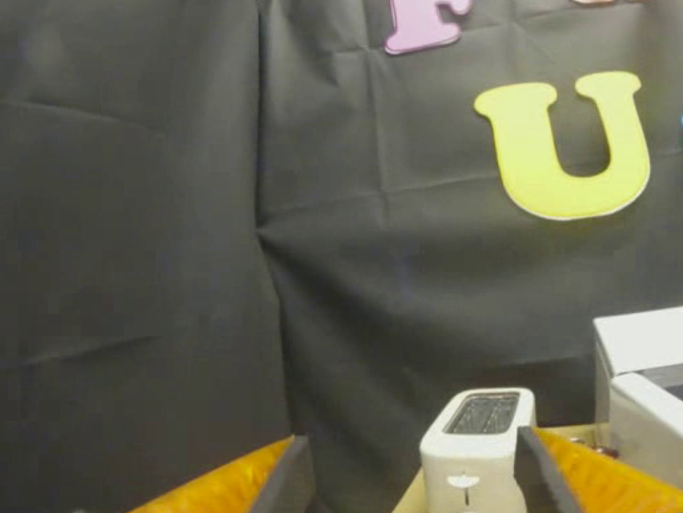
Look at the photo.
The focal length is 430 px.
The spot at pixel [647, 323] is how far from the camera? [inches] Number only. Answer: 20.1
please estimate depth for the spot at pixel [650, 31]
[inches] Number only. Answer: 25.6
Quick one: the spot at pixel [429, 159] nearer the lens than the spot at pixel [69, 160]? Yes or no? Answer: no
Is it the spot at pixel [281, 233] or the spot at pixel [83, 480] that's farther from the camera? Answer: spot at pixel [281, 233]
Measure how far the spot at pixel [650, 31] and the spot at pixel [69, 160] are from each other. [inches] Number only. Answer: 47.4
depth from camera for the spot at pixel [607, 249]
[inches] Number only. Answer: 27.5
